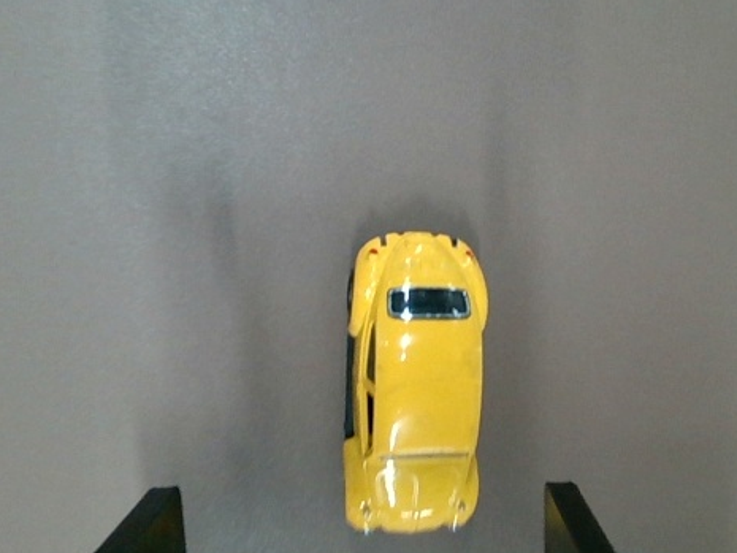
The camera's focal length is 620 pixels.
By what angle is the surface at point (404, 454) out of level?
18 deg
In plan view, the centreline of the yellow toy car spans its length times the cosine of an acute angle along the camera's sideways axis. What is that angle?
89 deg
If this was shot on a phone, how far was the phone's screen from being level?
9 deg
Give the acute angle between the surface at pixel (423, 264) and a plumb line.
52 deg
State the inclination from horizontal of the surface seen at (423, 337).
8 deg
